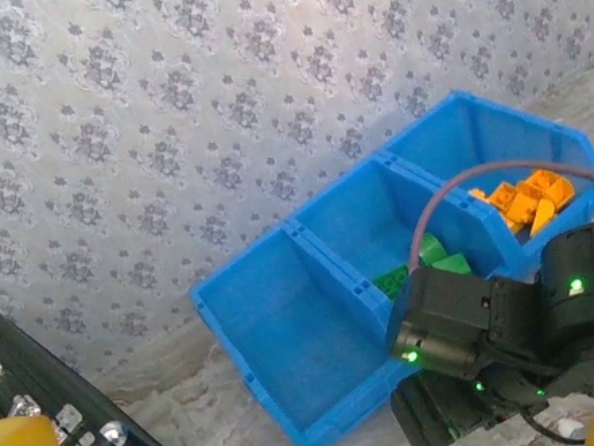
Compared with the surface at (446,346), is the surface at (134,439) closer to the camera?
No.

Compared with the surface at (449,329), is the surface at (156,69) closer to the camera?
No.

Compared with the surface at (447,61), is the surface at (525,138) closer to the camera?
Yes.

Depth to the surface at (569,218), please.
58.1 centimetres.

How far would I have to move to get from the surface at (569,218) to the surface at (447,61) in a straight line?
30.3 centimetres.

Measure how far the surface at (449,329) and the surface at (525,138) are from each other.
42.5 centimetres.

